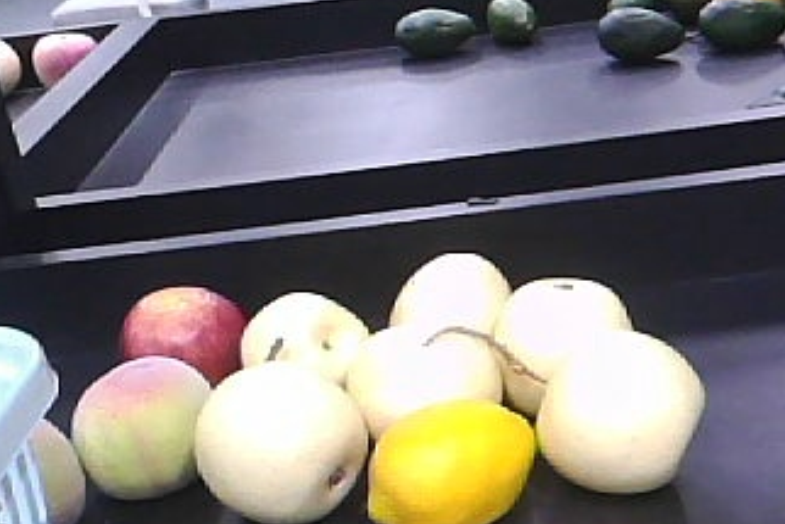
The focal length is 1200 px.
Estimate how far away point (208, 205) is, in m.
0.918
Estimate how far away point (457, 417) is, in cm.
59.1
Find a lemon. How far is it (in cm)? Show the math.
Location: (452, 466)
Opposite edges: (369, 470), (530, 470)
Size in the image = 530 - 369 = 161 px
True size ≈ 7.9 cm
Distance from the camera = focal length · true size / size in the image = 1200 · 7.9 / 161 = 58.9 cm
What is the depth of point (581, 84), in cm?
132.6
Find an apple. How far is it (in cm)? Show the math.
Location: (276, 432)
Opposite edges: (207, 403), (352, 484)
Size in the image = √((352 - 207)² + (484 - 403)²) = 166 px
True size ≈ 8.4 cm
Distance from the camera = focal length · true size / size in the image = 1200 · 8.4 / 166 = 60.7 cm
